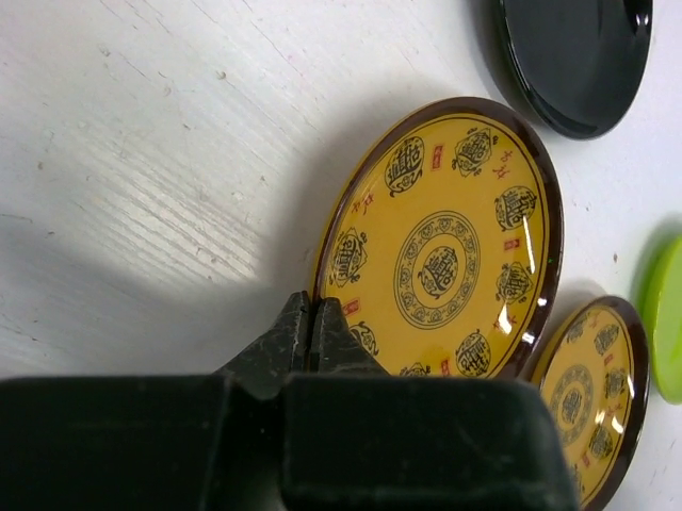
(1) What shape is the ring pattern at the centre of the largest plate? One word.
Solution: Circle
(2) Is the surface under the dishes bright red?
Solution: No, the surface is white.
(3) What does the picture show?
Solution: A dark gripper is at the edge of a yellow patterned plate with a brown rim on a worn white surface, with a smaller matching plate, a black dish and a bright green object nearby.
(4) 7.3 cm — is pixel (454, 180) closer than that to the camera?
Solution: no
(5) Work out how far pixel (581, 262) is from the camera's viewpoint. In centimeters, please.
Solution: 27.2 cm
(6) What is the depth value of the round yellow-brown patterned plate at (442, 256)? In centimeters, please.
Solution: 18.6 cm
